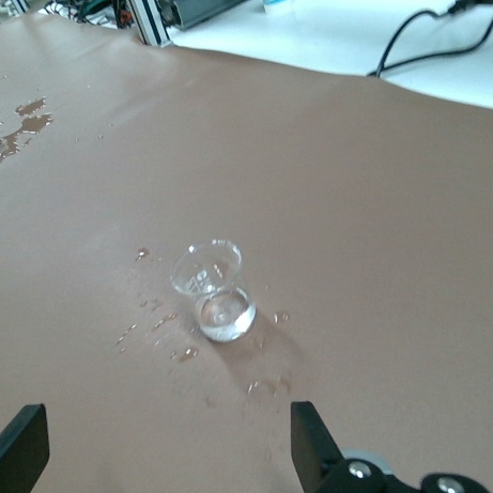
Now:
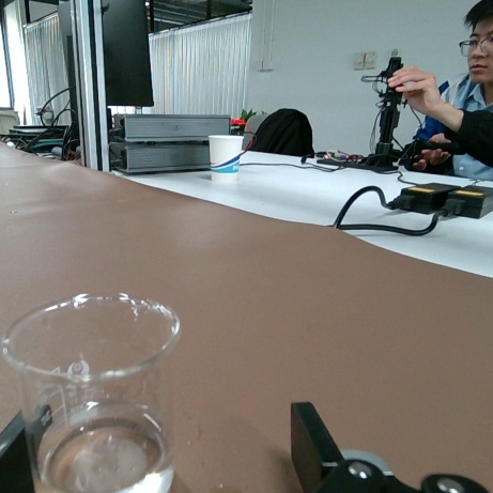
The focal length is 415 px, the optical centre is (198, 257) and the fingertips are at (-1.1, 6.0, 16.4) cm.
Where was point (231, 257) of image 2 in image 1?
[287, 140]
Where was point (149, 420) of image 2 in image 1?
[239, 291]
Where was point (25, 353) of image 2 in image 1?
[178, 279]
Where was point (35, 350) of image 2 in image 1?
[182, 274]
